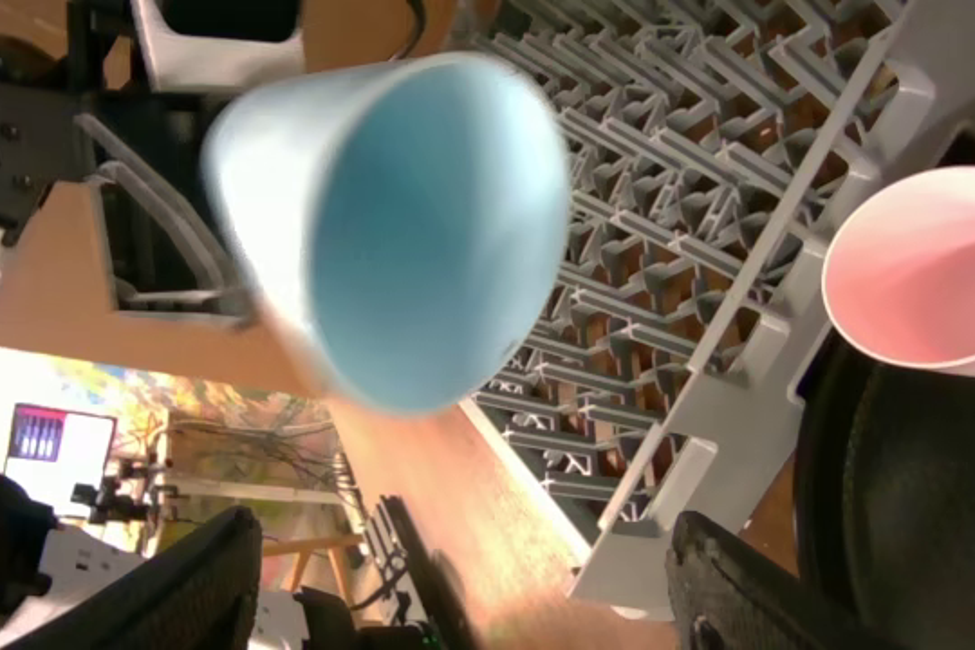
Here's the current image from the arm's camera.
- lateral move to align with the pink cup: 193mm right
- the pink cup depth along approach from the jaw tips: 157mm
